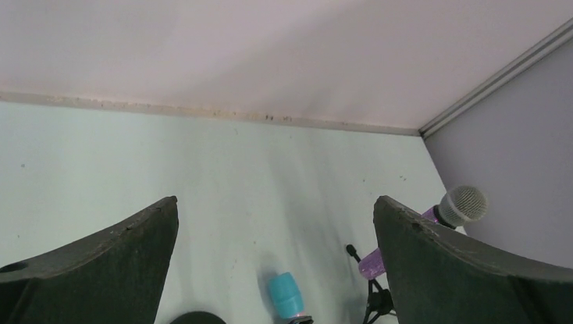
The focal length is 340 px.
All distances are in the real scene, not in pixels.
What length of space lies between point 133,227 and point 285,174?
0.569 meters

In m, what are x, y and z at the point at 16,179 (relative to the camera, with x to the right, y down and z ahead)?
(-0.370, 0.024, 0.447)

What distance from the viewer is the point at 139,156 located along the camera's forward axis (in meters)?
0.546

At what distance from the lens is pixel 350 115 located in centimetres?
83.1

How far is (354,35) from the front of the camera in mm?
584

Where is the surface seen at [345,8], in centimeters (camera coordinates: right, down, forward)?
(9.2, -24.1, 52.5)

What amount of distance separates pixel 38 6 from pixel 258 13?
0.281 m

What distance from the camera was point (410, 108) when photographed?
877mm

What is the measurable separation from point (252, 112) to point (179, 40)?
0.790ft

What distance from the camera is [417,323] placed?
0.342 feet

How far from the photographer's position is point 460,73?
0.786m

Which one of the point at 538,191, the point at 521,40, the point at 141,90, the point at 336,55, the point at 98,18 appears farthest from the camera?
the point at 538,191

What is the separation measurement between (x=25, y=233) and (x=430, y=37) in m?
0.728

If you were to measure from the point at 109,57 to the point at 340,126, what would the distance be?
1.740 ft

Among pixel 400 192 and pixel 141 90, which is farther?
pixel 400 192

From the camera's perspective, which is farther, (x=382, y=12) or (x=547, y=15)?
(x=547, y=15)

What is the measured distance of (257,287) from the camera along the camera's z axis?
0.532 m

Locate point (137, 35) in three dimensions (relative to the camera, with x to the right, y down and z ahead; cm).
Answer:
(-21.4, -18.1, 47.4)

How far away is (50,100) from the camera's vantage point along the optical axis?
0.525 meters

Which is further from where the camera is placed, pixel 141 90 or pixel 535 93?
pixel 535 93

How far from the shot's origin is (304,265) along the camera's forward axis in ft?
1.944

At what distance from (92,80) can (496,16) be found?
0.727 meters

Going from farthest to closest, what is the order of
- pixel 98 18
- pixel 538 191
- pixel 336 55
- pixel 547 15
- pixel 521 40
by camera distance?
pixel 538 191 → pixel 521 40 → pixel 547 15 → pixel 336 55 → pixel 98 18
